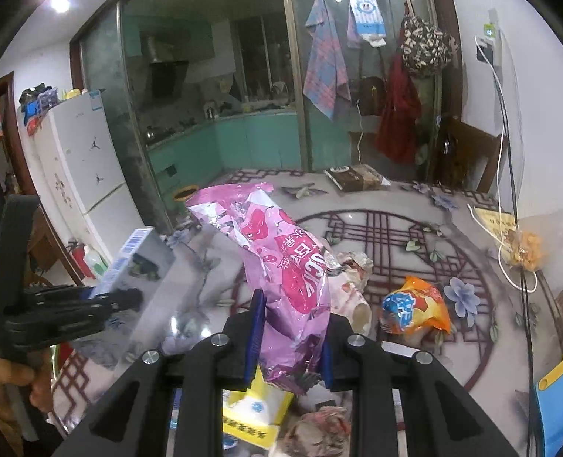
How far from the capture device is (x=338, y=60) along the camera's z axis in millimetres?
764

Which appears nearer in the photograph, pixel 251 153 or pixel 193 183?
pixel 193 183

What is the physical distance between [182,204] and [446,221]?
2033mm

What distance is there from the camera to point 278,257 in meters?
0.113

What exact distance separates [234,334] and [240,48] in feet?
11.637

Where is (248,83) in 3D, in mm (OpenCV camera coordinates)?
(-476, -2079, 2754)

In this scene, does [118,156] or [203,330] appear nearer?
[203,330]

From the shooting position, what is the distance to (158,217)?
1.867 meters

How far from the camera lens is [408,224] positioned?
432mm

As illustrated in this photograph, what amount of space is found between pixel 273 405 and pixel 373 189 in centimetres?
54.7

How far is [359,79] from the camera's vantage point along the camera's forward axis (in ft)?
2.681

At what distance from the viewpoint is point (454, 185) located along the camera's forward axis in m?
0.714

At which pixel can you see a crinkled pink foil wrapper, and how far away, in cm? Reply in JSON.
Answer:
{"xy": [282, 270], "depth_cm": 10.8}

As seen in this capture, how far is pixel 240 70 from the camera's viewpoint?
2618 mm

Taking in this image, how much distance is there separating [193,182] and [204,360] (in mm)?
2618

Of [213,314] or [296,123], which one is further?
[296,123]

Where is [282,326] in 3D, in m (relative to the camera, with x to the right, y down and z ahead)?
(0.000, 0.045, 0.098)

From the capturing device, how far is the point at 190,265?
0.405 metres
